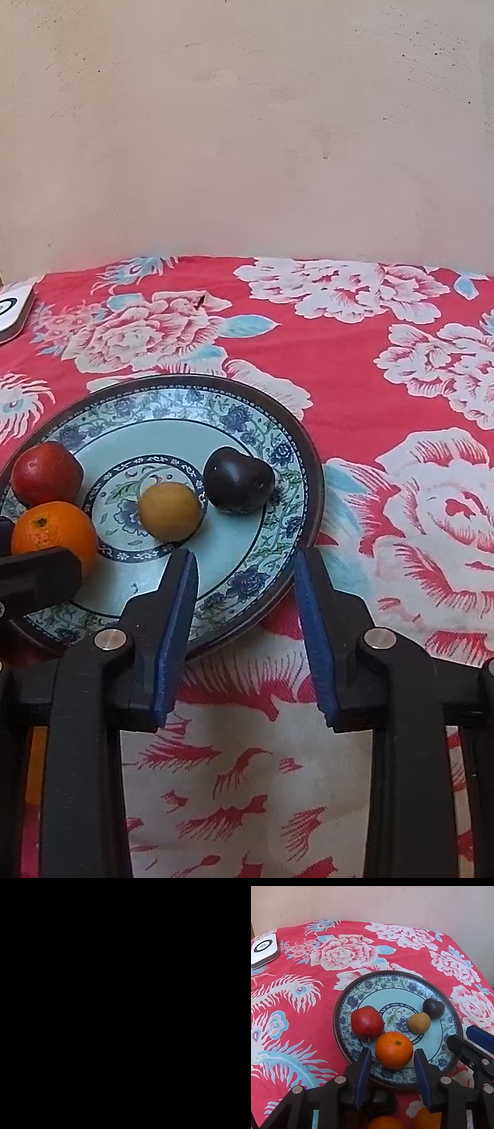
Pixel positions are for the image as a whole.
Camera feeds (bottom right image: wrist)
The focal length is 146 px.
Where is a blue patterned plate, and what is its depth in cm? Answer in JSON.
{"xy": [397, 976], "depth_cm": 19.4}
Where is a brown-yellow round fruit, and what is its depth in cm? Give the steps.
Pixel: (419, 1022)
Edge pixels: (409, 1029), (430, 1018)
Apparent size = sqrt((430 - 409)**2 + (1029 - 1018)**2) = 24 px
Physical size ~ 2.6 cm
Depth = focal length * physical size / apparent size = 146 * 2.6 / 24 = 15.8 cm
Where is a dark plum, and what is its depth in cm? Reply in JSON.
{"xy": [433, 1008], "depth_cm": 16.5}
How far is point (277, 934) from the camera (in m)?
0.210
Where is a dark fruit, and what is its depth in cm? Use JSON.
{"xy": [380, 1102], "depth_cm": 9.9}
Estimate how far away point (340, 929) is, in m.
0.255
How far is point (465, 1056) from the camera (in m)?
0.112
